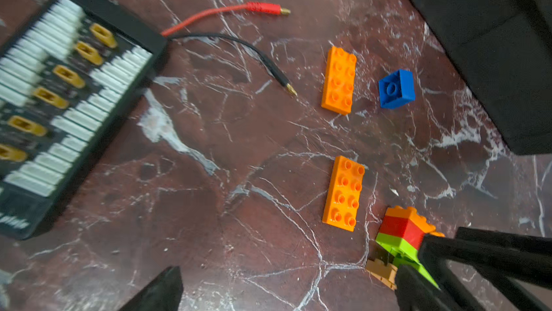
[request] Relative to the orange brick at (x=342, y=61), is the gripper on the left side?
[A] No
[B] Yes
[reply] B
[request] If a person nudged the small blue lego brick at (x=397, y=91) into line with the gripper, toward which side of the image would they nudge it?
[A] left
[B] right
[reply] A
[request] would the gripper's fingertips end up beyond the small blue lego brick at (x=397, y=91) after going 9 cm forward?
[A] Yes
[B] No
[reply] B
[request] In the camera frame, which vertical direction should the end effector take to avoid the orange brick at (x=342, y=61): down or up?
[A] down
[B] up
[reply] A
